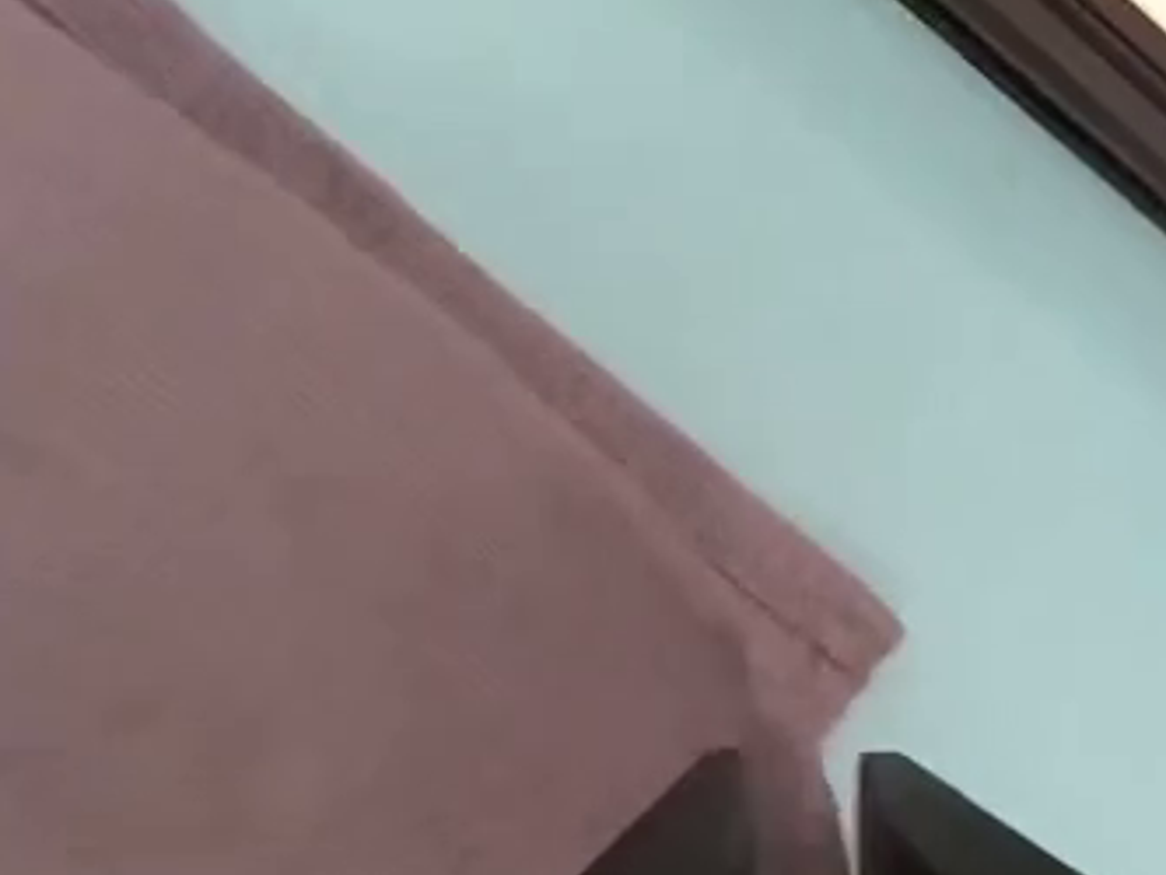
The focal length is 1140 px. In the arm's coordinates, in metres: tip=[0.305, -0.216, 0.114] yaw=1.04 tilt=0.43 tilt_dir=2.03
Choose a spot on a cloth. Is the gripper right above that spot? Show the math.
Cloth: at (173, 607)
Where the gripper would land: (610, 708)
Gap right in the picture ≈ -0.074 m
Gap up in the picture ≈ 0.018 m
Picture right, in the arm's axes = (cos(yaw), sin(yaw)) = (cos(1.04), sin(1.04)) = (0.506, 0.862)
Picture up, in the arm's axes = (-sin(yaw), cos(yaw)) = (-0.862, 0.506)
Move = gap right × picture right + gap up × picture up = -0.074 × (0.506, 0.862) + 0.018 × (-0.862, 0.506) = (-0.053, -0.055) m
Goal = tip + move = (0.305, -0.216) + (-0.053, -0.055) = (0.252, -0.271) m
Distance to move = √((-0.053)² + (-0.055)²) = 0.076 m
Lined up (within 0.02 m)? 0.076 ≥ 0.02, so no
